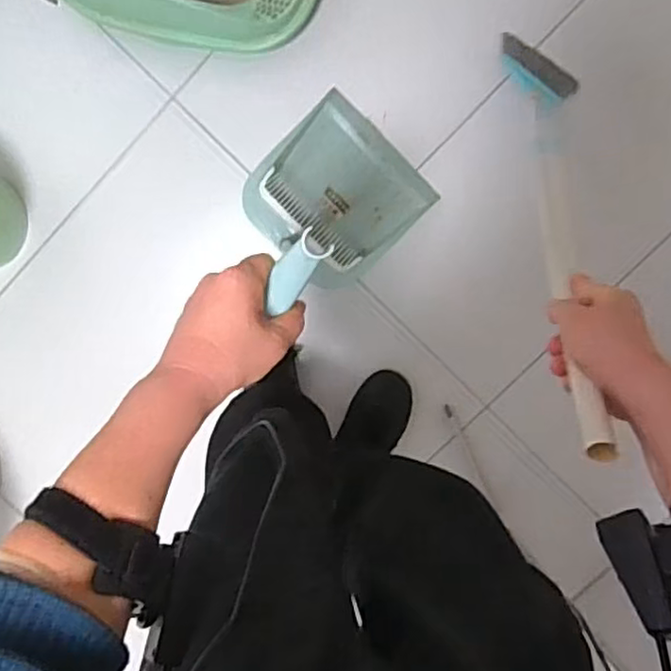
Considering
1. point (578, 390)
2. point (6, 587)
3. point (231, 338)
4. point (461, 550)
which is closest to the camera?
point (6, 587)

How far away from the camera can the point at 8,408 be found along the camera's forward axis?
1.273 m

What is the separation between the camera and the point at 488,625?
50.9cm

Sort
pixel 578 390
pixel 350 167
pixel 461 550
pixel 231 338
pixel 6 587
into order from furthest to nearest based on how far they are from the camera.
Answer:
1. pixel 350 167
2. pixel 461 550
3. pixel 578 390
4. pixel 231 338
5. pixel 6 587

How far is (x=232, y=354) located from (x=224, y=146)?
897 millimetres

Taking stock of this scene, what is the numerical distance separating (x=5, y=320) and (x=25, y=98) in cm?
41.2

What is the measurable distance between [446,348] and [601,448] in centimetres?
82.1

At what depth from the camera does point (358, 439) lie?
1.216 meters

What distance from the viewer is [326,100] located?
1.165 metres

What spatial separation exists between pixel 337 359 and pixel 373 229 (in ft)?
0.808

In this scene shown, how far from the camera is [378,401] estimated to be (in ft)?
4.032

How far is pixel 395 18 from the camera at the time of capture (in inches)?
46.56

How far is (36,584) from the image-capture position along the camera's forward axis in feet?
0.958

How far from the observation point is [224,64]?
1169 millimetres

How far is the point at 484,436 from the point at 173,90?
85.0 cm

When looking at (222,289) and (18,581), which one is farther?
(222,289)

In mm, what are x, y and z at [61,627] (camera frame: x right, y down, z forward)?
(-124, 132, 287)

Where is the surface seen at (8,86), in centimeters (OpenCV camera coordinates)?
(-58.1, -44.2, 113.1)

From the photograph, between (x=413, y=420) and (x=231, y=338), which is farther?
(x=413, y=420)

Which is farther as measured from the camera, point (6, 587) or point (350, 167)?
point (350, 167)

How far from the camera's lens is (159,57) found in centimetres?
113.6

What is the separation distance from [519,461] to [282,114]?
0.785m

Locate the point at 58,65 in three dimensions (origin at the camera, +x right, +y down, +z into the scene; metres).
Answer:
(-0.494, -0.478, 1.136)
